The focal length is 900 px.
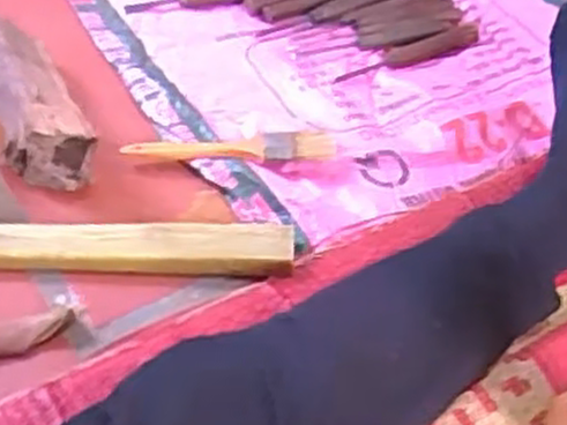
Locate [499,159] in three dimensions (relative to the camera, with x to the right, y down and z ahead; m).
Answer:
(0.190, -0.046, 0.781)

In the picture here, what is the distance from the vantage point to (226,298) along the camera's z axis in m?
0.680

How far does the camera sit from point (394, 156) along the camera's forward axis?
0.774m

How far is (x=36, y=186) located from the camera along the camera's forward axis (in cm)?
74.1

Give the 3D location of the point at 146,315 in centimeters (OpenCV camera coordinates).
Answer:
(-9.8, 7.4, 66.7)

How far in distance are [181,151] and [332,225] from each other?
14.8 centimetres

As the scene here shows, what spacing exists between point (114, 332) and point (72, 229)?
0.090 m

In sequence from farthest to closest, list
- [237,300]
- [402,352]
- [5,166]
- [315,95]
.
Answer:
[315,95] > [5,166] > [237,300] > [402,352]

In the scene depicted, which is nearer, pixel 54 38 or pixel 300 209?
pixel 300 209

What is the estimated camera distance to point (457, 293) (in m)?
0.569

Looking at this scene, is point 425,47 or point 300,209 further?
point 425,47

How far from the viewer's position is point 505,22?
910 mm

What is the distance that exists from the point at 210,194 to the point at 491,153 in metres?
0.247

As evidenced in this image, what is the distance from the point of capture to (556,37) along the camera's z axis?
2.428 ft

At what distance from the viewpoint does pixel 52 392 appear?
2.039 ft

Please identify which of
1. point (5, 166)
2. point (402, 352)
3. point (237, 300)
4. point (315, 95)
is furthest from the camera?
point (315, 95)

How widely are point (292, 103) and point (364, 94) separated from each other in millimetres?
68

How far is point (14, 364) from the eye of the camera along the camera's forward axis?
63.4 cm

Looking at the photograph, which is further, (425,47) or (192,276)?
(425,47)

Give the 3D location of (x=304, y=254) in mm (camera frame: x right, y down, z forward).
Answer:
(16, 32, 701)

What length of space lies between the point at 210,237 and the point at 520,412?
0.261m

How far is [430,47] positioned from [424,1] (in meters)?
0.077

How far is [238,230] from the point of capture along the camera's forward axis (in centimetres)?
69.9
